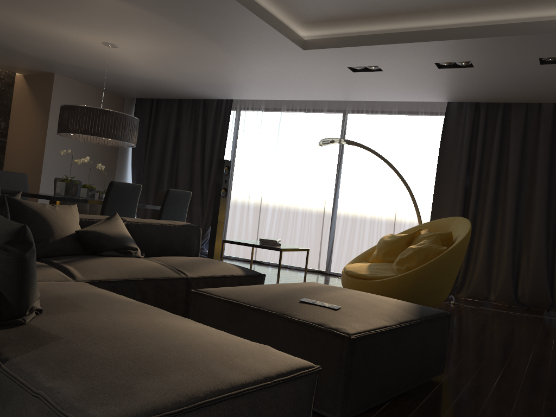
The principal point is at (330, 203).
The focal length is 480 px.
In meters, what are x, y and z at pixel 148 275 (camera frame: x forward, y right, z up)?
(2.77, -1.06, -0.42)

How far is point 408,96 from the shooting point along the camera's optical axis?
6124 mm

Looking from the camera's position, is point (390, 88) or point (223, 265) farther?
point (390, 88)

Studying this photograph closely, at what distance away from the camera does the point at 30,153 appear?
709 centimetres

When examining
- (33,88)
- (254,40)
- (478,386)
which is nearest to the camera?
(478,386)

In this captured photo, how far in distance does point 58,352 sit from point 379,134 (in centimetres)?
609

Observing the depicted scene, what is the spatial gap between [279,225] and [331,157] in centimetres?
133

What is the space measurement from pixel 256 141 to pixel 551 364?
555 cm

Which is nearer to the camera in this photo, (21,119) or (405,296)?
(405,296)

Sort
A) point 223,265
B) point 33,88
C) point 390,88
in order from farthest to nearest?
1. point 33,88
2. point 390,88
3. point 223,265

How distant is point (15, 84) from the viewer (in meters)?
7.40

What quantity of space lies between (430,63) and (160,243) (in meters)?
3.10

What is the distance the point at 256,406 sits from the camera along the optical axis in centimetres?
126

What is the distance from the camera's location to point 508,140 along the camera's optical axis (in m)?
6.07

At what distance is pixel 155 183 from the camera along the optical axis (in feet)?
26.5

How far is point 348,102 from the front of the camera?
7.17 meters

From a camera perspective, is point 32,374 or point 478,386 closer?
point 32,374

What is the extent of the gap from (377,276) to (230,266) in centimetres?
138

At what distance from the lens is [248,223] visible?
762 cm

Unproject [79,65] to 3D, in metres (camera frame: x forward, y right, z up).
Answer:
(6.40, -3.36, 1.85)

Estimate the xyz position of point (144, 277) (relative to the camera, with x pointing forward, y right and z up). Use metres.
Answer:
(2.73, -1.07, -0.42)

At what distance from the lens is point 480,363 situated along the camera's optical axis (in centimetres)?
316

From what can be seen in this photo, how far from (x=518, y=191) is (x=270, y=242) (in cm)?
348
